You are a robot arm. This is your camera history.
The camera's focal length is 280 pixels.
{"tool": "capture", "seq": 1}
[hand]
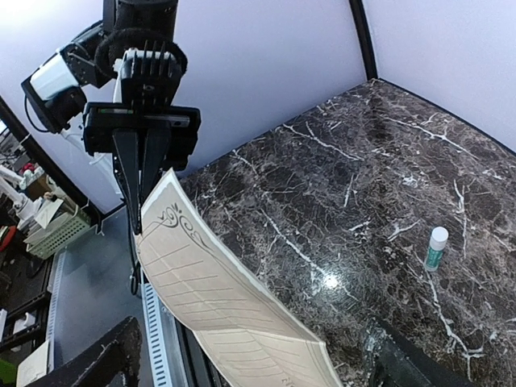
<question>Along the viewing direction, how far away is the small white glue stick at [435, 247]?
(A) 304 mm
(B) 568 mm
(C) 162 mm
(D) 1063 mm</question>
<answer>(A)</answer>
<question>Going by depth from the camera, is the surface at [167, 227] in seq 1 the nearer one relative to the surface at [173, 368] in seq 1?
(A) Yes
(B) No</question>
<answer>(A)</answer>
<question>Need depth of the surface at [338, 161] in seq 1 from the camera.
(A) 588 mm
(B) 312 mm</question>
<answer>(A)</answer>
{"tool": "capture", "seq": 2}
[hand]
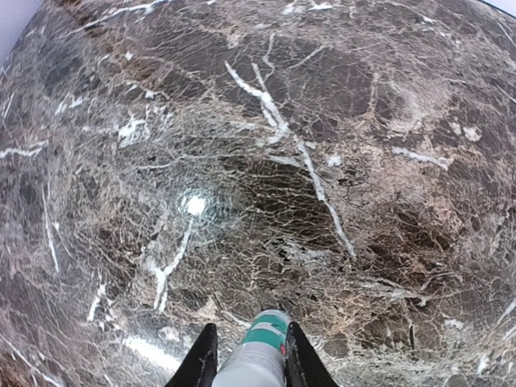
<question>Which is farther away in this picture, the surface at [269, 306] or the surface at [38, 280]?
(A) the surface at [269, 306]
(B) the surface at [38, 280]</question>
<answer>(B)</answer>
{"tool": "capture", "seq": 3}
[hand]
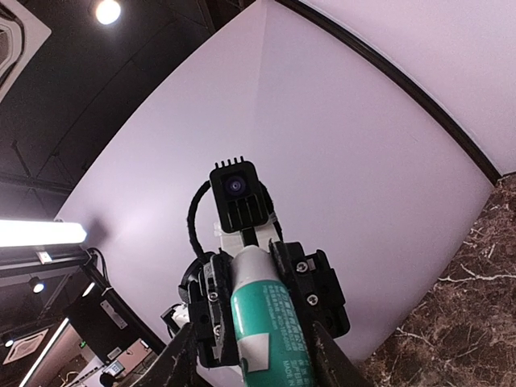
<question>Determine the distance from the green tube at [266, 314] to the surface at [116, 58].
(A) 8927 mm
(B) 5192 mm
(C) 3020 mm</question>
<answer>(C)</answer>
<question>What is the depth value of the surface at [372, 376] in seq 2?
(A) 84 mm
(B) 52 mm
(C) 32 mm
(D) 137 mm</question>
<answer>(D)</answer>
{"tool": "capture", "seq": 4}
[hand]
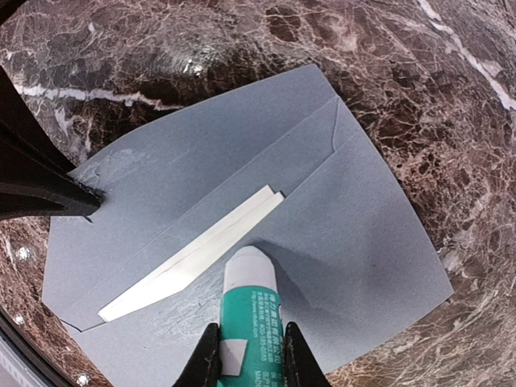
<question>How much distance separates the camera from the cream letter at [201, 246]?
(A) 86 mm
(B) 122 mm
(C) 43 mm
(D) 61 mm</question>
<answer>(B)</answer>
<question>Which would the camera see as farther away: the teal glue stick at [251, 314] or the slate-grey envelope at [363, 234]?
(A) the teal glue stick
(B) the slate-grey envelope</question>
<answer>(B)</answer>
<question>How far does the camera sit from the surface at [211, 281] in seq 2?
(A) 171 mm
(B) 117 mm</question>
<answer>(A)</answer>
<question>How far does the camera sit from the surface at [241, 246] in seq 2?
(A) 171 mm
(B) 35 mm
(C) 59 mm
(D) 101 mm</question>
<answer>(A)</answer>
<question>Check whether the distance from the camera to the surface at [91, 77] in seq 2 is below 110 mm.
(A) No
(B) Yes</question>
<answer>(A)</answer>
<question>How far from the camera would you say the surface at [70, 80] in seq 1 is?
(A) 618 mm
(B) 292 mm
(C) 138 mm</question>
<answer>(B)</answer>
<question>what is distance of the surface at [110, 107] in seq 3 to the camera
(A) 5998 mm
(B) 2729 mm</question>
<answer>(B)</answer>
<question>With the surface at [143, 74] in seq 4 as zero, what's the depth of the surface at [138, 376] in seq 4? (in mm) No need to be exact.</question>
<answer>27 mm.</answer>
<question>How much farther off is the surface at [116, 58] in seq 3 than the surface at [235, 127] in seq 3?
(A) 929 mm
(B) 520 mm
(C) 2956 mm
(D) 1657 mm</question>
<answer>(D)</answer>
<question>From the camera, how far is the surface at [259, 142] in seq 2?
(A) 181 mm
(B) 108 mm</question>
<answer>(A)</answer>
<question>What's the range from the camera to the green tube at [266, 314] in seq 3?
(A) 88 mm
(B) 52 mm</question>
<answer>(A)</answer>
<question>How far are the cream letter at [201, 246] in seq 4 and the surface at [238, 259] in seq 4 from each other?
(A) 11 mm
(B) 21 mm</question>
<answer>(B)</answer>
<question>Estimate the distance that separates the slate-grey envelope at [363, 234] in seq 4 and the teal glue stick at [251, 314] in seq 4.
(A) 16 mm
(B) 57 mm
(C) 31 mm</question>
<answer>(B)</answer>
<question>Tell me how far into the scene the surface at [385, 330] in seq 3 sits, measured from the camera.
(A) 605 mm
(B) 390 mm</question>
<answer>(A)</answer>
